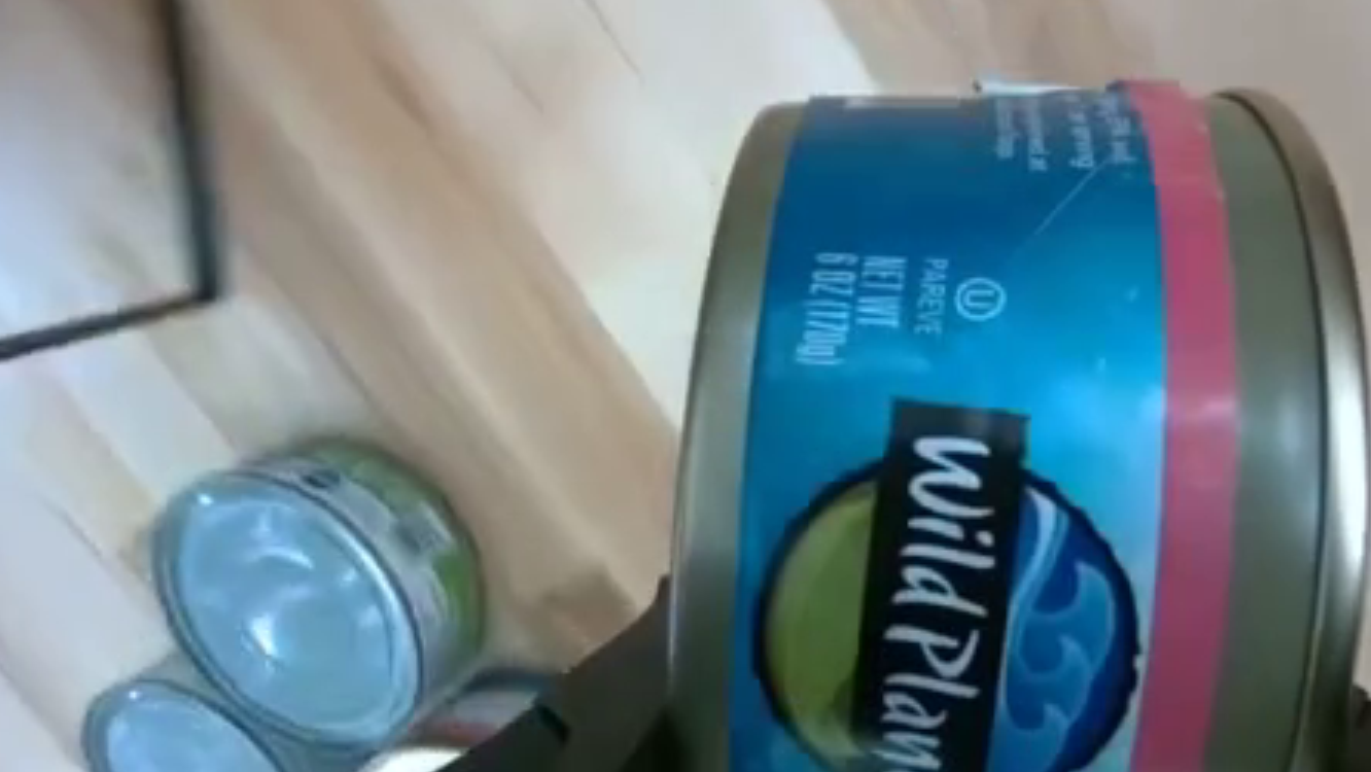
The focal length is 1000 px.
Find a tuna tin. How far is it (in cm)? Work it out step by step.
Location: (1017, 572)
Endpoints: (679, 482), (1364, 553)
Apparent size = sqrt((1364 - 679)^2 + (553 - 482)^2) = 689 px
Real size ≈ 4.5 cm
Depth = focal length * real size / apparent size = 1000 * 4.5 / 689 = 6.5 cm
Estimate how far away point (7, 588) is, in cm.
34.6
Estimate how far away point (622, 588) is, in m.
0.264
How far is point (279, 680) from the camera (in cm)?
26.7
